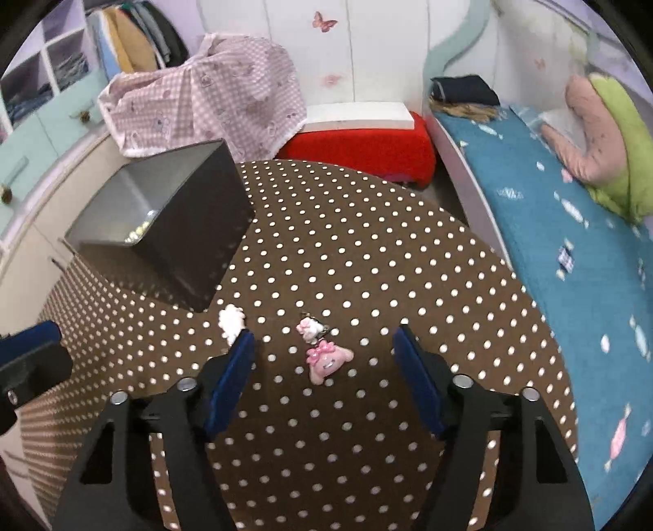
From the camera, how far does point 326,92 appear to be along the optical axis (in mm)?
1141

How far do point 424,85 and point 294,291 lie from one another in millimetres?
1435

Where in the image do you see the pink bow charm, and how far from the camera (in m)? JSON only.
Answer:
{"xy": [324, 364], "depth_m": 0.117}

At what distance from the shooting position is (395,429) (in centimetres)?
9.8

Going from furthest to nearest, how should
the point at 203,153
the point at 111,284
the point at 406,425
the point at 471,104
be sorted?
1. the point at 471,104
2. the point at 111,284
3. the point at 203,153
4. the point at 406,425

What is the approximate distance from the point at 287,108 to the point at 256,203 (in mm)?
1048

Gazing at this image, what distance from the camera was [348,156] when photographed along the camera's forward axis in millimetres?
1105

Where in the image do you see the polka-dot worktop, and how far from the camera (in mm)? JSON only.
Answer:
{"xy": [367, 253], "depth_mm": 158}

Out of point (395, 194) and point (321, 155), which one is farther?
point (321, 155)

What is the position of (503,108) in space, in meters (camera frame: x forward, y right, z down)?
(0.952, 1.056, -0.950)

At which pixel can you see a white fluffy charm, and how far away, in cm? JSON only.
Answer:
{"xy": [232, 322], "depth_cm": 13.3}

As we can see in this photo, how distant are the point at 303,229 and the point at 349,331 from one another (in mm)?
82

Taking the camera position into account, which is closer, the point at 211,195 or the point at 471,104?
the point at 211,195

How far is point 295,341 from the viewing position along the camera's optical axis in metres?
0.131

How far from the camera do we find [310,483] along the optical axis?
0.087 meters

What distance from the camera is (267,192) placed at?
0.210 metres

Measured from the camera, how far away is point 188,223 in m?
0.121

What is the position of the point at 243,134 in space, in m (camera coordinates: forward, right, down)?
(0.754, -0.272, -0.475)

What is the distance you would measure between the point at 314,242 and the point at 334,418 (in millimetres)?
110

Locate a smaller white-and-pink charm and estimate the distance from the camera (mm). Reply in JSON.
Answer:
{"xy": [309, 328], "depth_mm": 125}

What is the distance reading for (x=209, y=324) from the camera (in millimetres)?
144
